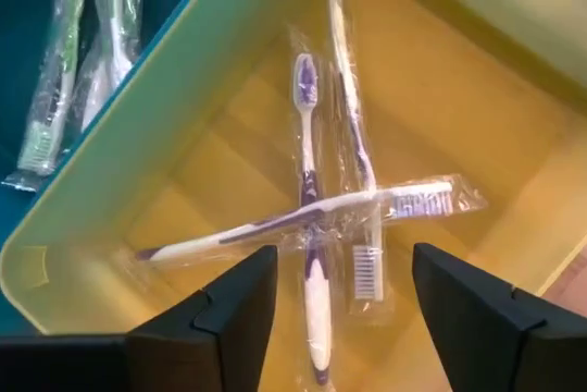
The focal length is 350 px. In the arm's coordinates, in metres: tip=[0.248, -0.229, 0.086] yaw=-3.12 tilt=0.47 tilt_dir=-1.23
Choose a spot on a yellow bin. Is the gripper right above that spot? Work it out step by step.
Yellow bin: pixel (61, 294)
Spot straight below the gripper: (360, 242)
Error right in the picture ~ -0.146 m
Error up in the picture ~ -0.025 m
Picture right, in the arm's axes = (cos(yaw), sin(yaw)) = (cos(-3.12), sin(-3.12)) = (-1.000, -0.022)
Picture up, in the arm's axes = (-sin(yaw), cos(yaw)) = (0.022, -1.000)
Move = error right * picture right + error up * picture up = -0.146 * (-1.000, -0.022) + (-0.025) * (0.022, -1.000) = (0.145, 0.028) m
Goal = tip + move = (0.248, -0.229) + (0.145, 0.028) = (0.393, -0.201) m
Distance to move = sqrt(0.145**2 + 0.028**2) = 0.148 m
Lined up (within 0.02 m)? 0.148 >= 0.02, so no
